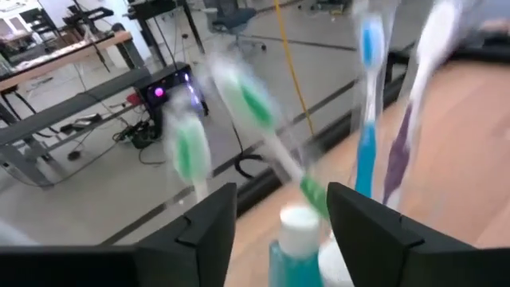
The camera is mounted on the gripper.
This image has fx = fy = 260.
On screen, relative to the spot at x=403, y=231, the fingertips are higher.
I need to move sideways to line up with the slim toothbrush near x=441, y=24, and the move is 99 mm to the right.
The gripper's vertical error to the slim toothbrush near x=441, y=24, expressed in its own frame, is 71 mm up.
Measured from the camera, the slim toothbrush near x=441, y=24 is 151 mm away.
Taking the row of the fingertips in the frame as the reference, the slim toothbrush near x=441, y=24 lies above it.
